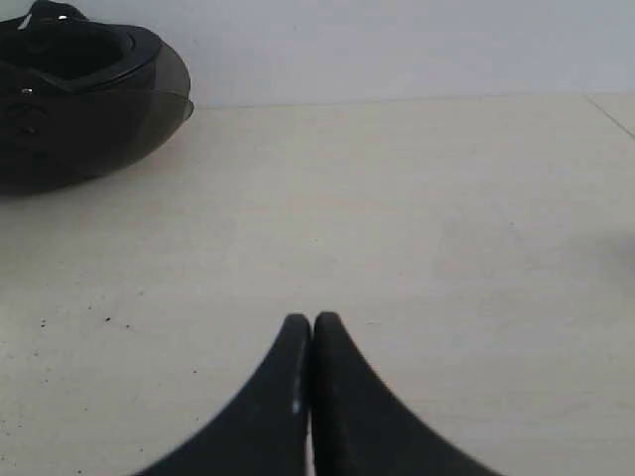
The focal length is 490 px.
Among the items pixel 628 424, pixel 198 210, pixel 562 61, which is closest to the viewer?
pixel 628 424

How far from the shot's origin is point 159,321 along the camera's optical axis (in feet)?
1.156

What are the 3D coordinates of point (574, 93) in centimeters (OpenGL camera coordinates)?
(34.9, 16.6, -66.6)

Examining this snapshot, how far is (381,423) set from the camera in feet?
0.235

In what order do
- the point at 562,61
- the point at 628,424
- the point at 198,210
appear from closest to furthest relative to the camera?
the point at 628,424, the point at 198,210, the point at 562,61

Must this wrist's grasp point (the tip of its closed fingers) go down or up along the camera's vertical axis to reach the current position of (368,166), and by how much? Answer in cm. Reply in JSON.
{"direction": "up", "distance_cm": 8.7}

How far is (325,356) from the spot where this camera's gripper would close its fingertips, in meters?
0.027

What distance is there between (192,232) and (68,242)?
0.108m

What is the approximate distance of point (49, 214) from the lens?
1.550ft

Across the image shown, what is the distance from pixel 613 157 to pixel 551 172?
3.10 inches

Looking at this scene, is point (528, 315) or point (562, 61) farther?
point (562, 61)

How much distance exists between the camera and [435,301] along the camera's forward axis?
1.174 ft

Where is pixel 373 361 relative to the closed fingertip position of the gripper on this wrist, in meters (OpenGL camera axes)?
(0.038, -0.062, -0.196)

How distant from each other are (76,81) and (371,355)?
32.7 cm

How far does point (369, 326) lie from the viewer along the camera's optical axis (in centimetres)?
34.1

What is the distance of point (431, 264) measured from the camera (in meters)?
0.391

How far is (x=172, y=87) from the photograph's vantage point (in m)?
0.519

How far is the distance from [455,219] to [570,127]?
248 millimetres

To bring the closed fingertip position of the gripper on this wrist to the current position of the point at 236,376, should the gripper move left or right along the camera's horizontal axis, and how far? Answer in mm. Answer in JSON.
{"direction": "left", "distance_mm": 50}

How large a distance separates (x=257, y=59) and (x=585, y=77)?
43.5 cm

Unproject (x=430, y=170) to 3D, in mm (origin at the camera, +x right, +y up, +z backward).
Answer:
(120, 49, -514)

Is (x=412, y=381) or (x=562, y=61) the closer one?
(x=412, y=381)

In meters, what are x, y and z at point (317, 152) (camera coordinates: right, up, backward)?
(0.001, 0.074, -0.558)

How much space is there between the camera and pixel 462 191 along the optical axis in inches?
18.79

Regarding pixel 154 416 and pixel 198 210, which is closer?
pixel 154 416

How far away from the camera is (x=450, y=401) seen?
292 mm

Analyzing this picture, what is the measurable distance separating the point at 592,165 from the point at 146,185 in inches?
18.17
